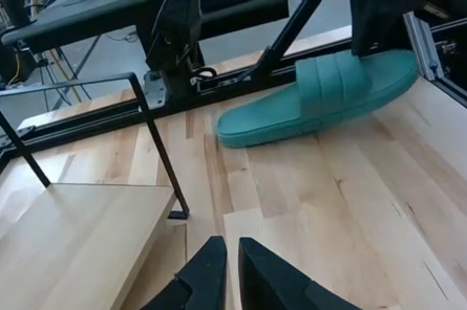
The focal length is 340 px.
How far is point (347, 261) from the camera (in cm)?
30.8
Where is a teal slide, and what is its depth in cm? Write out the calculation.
Location: (345, 85)
Opposite edges: (219, 119), (416, 66)
Size in the image = √((416 - 219)² + (119 - 66)²) = 204 px
Physical size ≈ 24.7 cm
Distance = focal length · physical size / size in the image = 340 · 24.7 / 204 = 41.2 cm
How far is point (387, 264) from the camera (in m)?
0.295
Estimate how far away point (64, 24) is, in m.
0.828
